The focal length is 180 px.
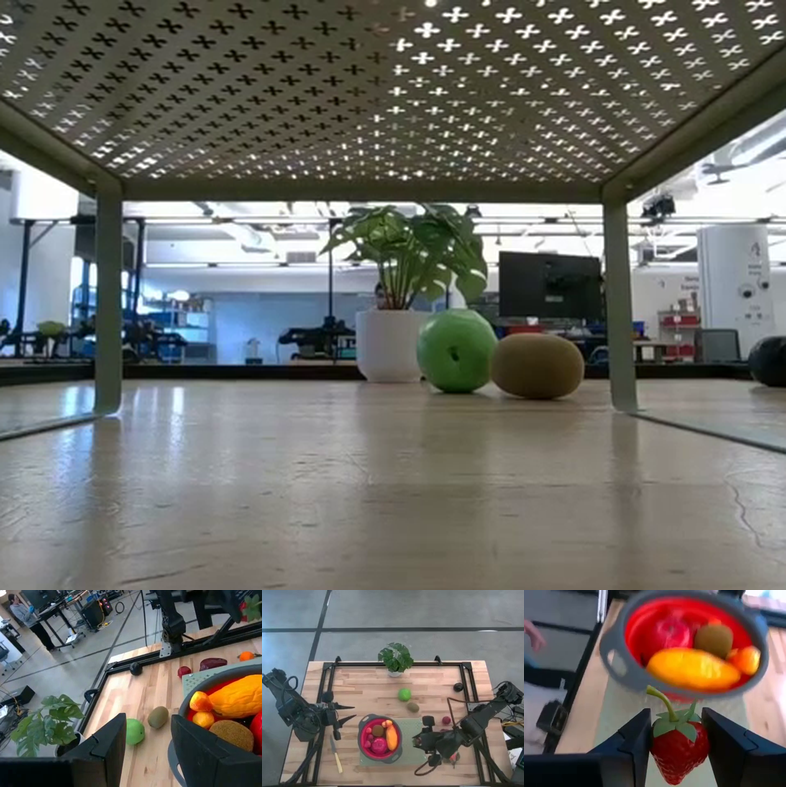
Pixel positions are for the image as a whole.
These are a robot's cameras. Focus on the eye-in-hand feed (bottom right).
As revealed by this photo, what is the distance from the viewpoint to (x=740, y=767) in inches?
2.50

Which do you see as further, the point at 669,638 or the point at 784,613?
the point at 784,613

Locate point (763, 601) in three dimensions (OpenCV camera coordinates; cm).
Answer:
(42.3, -33.8, 66.5)

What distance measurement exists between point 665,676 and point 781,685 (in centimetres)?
44.4

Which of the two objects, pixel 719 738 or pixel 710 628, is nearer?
pixel 719 738

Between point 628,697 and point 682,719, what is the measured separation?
0.174 metres

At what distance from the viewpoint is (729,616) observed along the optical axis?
0.894 ft

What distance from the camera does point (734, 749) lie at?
67mm

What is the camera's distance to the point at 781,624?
592mm

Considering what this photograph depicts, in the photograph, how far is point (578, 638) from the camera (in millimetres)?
1576

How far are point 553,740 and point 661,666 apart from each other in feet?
0.941

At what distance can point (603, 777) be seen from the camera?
36mm

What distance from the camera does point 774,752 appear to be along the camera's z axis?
5.7 cm

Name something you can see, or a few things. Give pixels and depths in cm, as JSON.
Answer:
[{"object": "red strawberry", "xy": [678, 746], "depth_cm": 8.4}]

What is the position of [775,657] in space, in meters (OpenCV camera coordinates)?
(0.372, -0.095, 0.526)

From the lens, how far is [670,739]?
0.086 meters

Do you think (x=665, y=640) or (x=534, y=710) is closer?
(x=665, y=640)

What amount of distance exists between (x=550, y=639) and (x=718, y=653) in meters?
1.678
